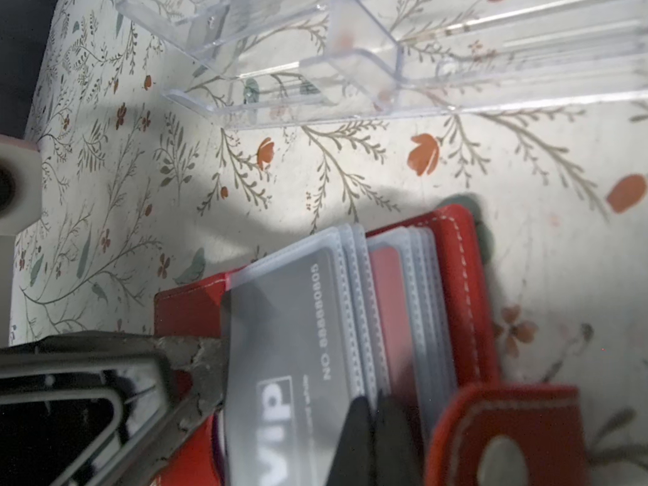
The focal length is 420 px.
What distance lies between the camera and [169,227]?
0.739 ft

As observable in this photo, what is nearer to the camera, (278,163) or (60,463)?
(60,463)

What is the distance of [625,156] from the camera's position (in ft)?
0.26

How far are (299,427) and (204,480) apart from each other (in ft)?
0.17

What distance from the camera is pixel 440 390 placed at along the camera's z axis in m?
0.09

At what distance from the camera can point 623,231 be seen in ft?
0.26

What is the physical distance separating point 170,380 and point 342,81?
99 mm

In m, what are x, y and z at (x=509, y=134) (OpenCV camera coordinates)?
(0.046, -0.025, 0.098)

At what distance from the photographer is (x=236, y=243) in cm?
18.0

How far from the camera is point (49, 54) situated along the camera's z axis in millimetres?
474

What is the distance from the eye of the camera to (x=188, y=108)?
0.742 feet

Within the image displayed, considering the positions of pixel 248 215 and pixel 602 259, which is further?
pixel 248 215

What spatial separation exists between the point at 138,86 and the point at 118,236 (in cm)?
9.0

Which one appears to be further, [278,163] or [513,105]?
[278,163]

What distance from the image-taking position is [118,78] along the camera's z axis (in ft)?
1.02

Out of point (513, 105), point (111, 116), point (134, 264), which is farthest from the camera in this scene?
point (111, 116)

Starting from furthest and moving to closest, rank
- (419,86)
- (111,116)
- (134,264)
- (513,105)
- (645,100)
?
(111,116) → (134,264) → (419,86) → (513,105) → (645,100)

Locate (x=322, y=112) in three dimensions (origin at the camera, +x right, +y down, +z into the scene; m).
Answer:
(0.000, -0.044, 0.149)

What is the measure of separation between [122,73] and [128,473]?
26.0 centimetres

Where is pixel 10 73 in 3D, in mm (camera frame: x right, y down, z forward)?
(-362, -190, 528)

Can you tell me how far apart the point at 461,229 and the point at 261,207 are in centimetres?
9.2

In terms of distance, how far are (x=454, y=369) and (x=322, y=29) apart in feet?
0.40

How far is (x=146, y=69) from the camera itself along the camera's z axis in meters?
0.28
